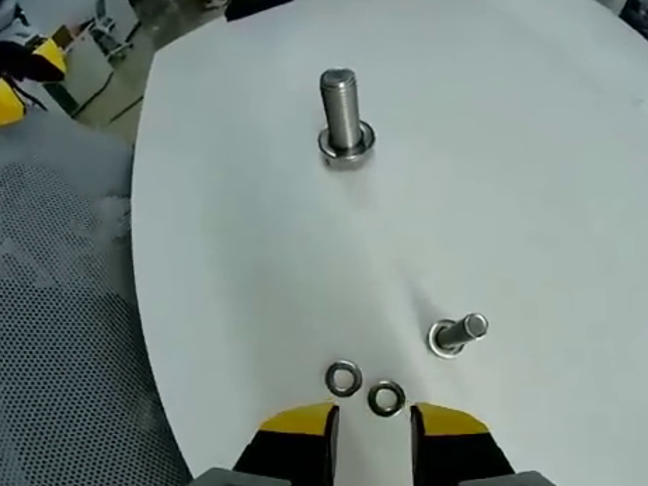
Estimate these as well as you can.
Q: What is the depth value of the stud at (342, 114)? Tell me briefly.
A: From where the picture was taken, the stud at (342, 114) is about 15.9 cm away.
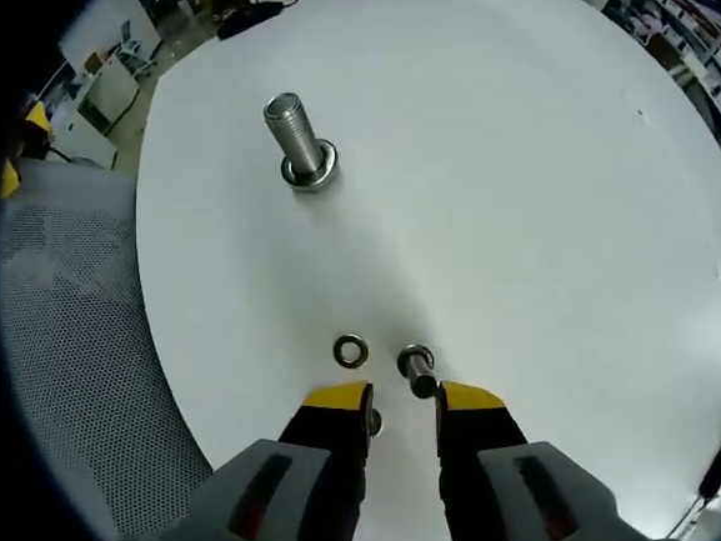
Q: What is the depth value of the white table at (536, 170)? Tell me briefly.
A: From where the picture was taken, the white table at (536, 170) is about 15.3 cm away.
